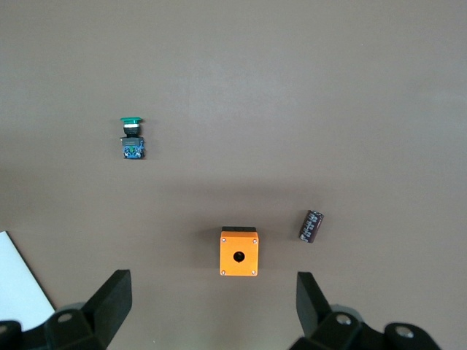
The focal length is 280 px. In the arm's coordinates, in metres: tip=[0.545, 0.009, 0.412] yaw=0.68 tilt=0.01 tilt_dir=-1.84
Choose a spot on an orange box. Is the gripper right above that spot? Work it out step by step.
Orange box: at (238, 240)
Spot straight below the gripper: (229, 180)
Error right in the image ~ 0.017 m
Error up in the image ~ -0.106 m
Image right, in the arm's axes = (cos(yaw), sin(yaw)) = (cos(0.68), sin(0.68)) = (0.778, 0.629)
Image up, in the arm's axes = (-sin(yaw), cos(yaw)) = (-0.629, 0.778)
Move = error right * image right + error up * image up = 0.017 * (0.778, 0.629) + (-0.106) * (-0.629, 0.778) = (0.080, -0.072) m
Target = tip + move = (0.545, 0.009) + (0.080, -0.072) = (0.625, -0.063) m
Distance to move = sqrt(0.080**2 + (-0.072)**2) = 0.108 m
Lined up (within 0.02 m)? 0.108 >= 0.02, so no
